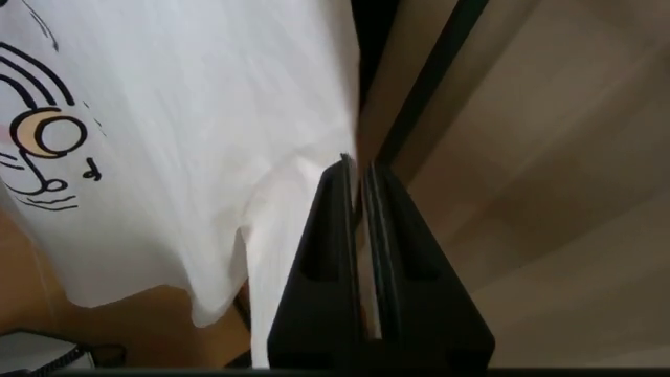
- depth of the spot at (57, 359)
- about 66.5 centimeters
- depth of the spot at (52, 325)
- about 86.8 centimeters
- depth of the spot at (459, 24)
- about 24.2 centimeters
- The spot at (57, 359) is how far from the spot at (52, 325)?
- about 27.2 centimeters
